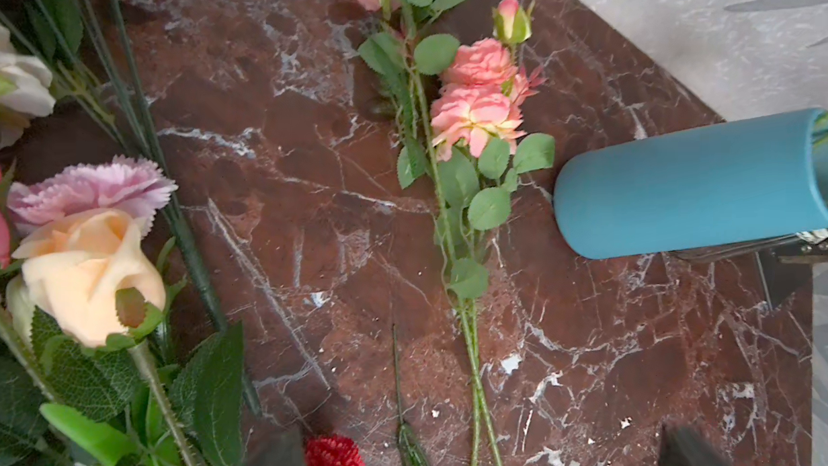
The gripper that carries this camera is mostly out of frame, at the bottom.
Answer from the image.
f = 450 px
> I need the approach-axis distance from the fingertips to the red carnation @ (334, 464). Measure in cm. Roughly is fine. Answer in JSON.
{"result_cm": 11}
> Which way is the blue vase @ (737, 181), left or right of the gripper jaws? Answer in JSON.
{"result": "right"}
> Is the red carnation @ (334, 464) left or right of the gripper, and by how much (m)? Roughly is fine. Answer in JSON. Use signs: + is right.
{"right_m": -0.09}
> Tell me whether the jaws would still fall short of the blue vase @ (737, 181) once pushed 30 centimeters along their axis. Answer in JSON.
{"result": false}
